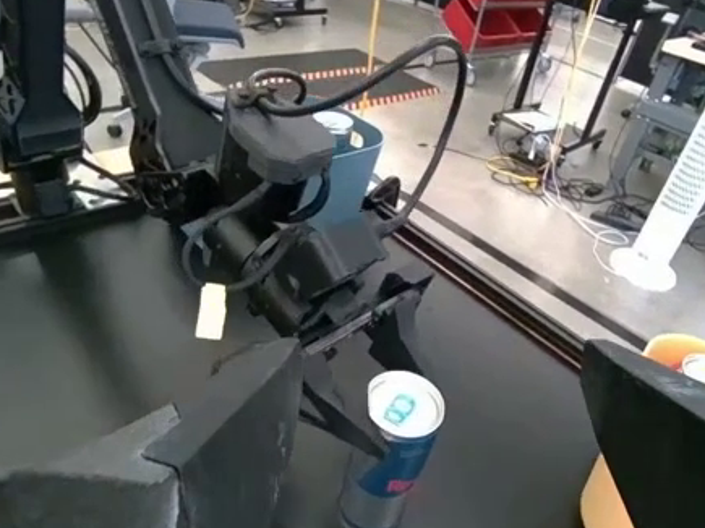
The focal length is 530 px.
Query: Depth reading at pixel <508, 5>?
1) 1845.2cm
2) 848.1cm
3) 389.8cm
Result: 3)
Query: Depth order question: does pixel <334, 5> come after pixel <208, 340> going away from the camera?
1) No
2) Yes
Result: 2)
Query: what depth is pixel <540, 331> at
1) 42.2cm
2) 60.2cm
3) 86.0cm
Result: 2)
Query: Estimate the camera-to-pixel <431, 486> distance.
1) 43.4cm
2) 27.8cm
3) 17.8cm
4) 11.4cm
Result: 1)
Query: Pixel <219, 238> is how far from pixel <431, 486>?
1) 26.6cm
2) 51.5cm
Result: 1)
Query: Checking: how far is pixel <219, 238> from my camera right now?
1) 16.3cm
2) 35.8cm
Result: 2)
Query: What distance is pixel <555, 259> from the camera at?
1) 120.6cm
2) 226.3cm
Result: 2)
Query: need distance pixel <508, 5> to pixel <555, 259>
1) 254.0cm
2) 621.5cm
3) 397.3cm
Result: 1)
